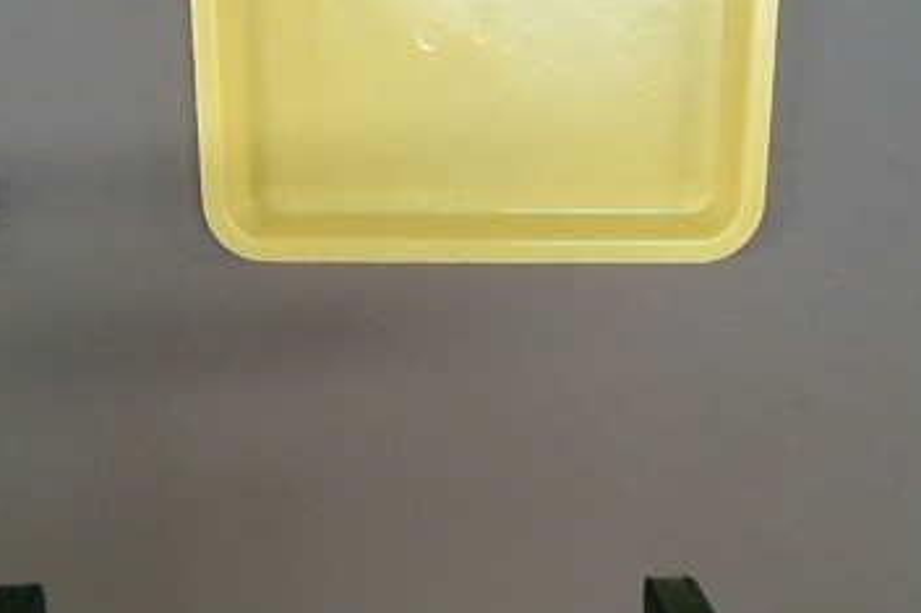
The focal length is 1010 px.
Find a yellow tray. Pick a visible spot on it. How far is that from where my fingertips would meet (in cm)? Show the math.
Where the fingertips would meet: at (346, 598), depth ≈ 16.4 cm
Yellow tray: at (486, 16), depth ≈ 59.7 cm
Ahead = object depth - fingertip depth = 59.7 - 16.4 = 43.3 cm
Right of the fingertips ≈ 5.4 cm
Down from the fingertips ≈ -18.6 cm
Straight-line distance = √(ahead² + right² + down²) = √(43.3² + 5.4² + (-18.6)²) = 47.4 cm
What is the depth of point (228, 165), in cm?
60.5
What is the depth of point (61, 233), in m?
0.64
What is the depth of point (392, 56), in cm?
60.6
